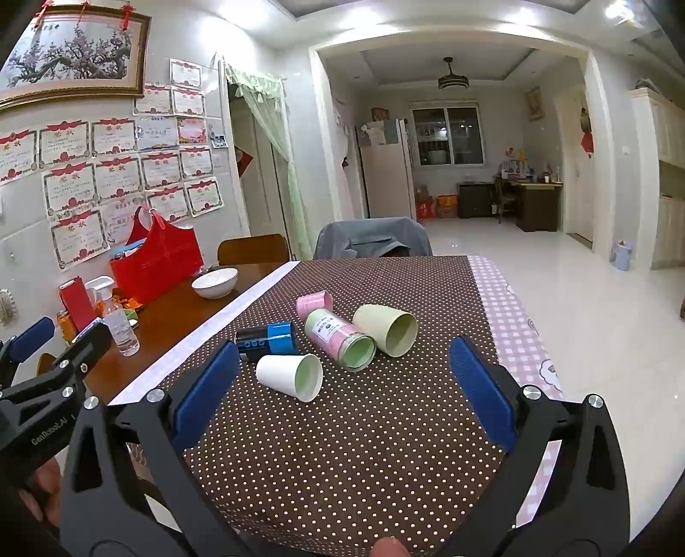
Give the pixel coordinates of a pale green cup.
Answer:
(387, 327)

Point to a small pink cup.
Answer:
[315,301]

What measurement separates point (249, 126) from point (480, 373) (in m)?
2.718

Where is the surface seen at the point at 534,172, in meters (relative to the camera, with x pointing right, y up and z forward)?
(3.287, 1.584, 3.504)

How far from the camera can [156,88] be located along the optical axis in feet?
2.933

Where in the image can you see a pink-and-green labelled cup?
(339, 338)

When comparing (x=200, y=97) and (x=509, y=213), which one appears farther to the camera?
(x=509, y=213)

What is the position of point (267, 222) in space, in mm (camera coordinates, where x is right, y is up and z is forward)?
(-762, 422, 2566)

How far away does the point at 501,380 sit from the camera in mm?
75

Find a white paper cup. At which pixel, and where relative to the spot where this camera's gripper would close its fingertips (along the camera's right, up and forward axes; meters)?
(292, 375), offset (-0.071, -0.114, 0.202)

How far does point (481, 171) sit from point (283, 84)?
3.756m

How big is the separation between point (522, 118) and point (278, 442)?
5426mm

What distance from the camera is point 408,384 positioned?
0.356m

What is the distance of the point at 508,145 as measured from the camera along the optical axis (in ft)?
12.503

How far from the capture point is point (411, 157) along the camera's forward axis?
4.587 m

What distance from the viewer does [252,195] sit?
2459 mm

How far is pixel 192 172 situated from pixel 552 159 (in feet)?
14.427

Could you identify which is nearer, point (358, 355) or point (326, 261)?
point (358, 355)

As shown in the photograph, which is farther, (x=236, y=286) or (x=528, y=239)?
(x=528, y=239)

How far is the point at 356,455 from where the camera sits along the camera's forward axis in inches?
10.03

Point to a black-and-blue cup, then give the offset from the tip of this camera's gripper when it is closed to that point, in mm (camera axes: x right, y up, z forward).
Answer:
[267, 336], offset (-134, -89, 307)

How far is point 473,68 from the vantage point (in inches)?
115.33
